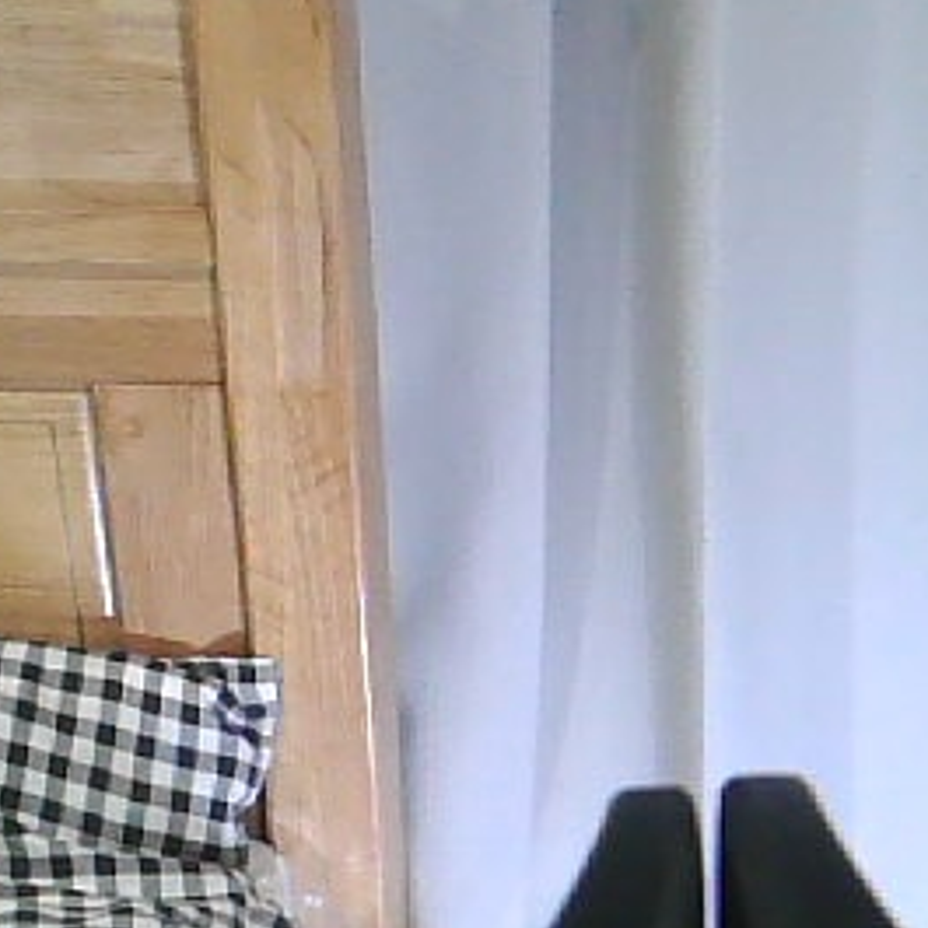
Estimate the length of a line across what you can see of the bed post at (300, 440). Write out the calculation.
True size ≈ 7.0 cm
Endpoints: (233, 445), (380, 436)
Size in pixels = sqrt((380 - 233)^2 + (445 - 436)^2) = 147 px
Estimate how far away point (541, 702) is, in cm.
99.7
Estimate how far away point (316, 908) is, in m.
0.91
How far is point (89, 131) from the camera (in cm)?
78.5
